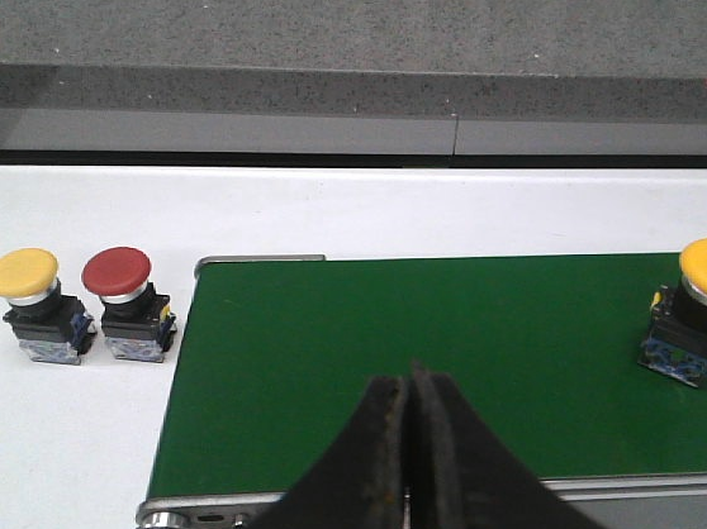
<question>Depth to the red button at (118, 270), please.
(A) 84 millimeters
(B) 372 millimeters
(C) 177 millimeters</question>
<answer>B</answer>
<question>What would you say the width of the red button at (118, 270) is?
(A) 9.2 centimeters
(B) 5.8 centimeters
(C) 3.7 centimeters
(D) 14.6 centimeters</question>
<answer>C</answer>
